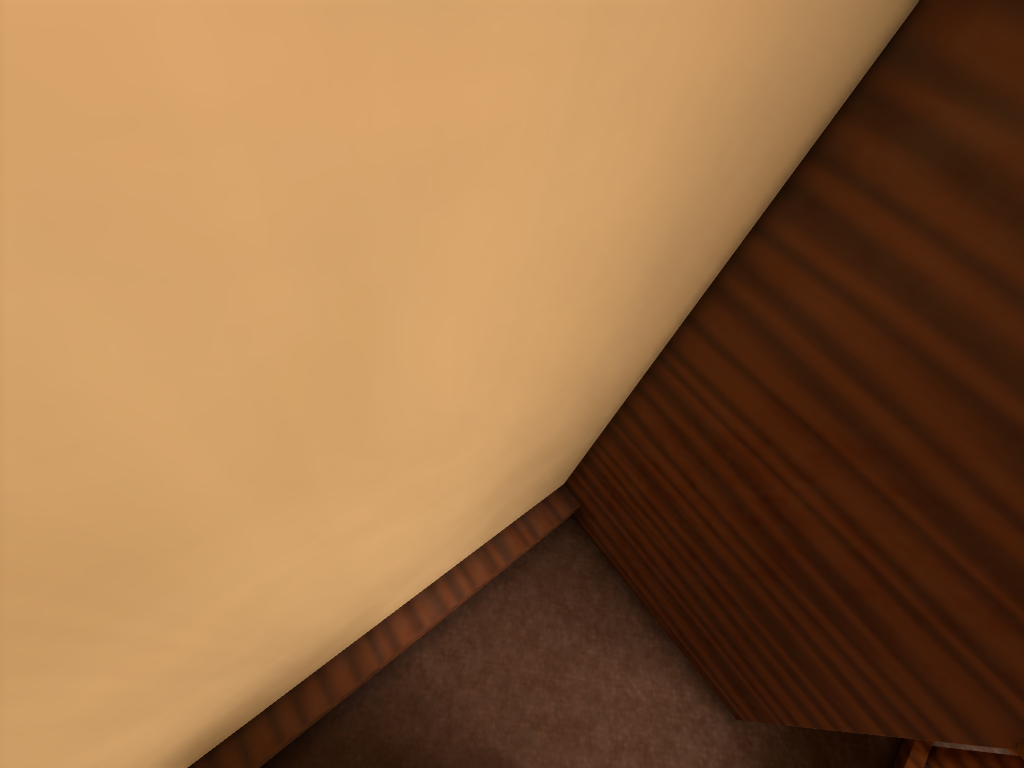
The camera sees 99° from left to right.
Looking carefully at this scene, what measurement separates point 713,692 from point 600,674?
0.925 ft

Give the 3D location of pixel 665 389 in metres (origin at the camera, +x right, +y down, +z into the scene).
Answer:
(0.260, 0.009, 0.746)

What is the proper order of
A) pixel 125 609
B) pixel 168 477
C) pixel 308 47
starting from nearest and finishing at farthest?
1. pixel 308 47
2. pixel 168 477
3. pixel 125 609

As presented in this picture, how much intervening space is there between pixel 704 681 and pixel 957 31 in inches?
48.63

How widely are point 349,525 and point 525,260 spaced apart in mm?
293

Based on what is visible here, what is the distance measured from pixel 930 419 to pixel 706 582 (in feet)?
1.839

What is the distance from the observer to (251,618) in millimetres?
421

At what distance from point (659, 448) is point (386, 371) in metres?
0.677

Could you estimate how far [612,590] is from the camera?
3.759ft

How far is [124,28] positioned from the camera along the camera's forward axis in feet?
0.317

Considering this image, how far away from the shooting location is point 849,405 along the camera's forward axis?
526mm

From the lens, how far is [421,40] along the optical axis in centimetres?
13.7

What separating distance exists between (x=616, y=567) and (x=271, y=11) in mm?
1247

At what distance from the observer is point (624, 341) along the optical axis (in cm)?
53.6

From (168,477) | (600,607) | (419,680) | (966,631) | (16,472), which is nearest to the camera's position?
(16,472)

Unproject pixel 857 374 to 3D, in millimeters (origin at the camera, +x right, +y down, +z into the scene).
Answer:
(396, -11, 504)

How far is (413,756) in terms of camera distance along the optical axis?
2.934ft

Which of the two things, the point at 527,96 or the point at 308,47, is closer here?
the point at 308,47

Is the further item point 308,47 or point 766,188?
point 766,188

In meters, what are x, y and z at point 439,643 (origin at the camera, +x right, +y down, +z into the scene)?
(-0.167, 0.596, 1.012)

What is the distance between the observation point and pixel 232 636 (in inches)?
16.68

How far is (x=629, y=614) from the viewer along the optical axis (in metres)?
1.120

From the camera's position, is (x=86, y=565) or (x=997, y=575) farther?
(x=997, y=575)
